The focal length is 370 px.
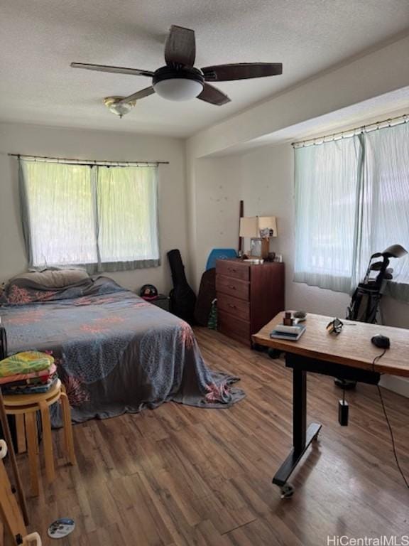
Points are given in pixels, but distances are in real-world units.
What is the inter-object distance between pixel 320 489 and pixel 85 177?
13.5 feet

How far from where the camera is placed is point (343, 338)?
1.90 meters

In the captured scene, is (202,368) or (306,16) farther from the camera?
(202,368)

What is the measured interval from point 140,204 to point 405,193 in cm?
320

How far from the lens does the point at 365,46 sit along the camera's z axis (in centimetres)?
242

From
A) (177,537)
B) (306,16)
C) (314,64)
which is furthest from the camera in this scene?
(314,64)

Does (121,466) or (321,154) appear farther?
(321,154)

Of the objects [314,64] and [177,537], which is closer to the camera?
[177,537]

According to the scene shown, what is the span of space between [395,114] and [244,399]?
2.62 metres

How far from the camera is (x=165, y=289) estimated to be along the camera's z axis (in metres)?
5.29

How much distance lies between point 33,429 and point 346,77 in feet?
10.2

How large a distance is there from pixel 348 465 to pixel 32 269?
384 centimetres

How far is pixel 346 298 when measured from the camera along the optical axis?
3.55 m

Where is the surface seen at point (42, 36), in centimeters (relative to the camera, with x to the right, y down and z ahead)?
(-98, -143, 222)

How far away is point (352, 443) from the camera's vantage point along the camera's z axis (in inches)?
91.7

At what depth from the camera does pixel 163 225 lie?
204 inches

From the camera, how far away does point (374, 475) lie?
6.68 ft

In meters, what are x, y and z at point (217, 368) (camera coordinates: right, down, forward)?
(0.13, 0.94, 3.62)

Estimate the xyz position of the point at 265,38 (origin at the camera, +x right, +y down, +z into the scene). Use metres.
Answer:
(0.39, -1.47, 2.30)

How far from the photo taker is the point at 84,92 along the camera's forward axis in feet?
10.4

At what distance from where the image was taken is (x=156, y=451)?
231 cm

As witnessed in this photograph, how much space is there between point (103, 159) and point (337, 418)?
3.95 meters

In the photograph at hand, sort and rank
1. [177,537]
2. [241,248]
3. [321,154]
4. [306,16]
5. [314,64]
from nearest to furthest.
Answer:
[177,537]
[306,16]
[314,64]
[321,154]
[241,248]
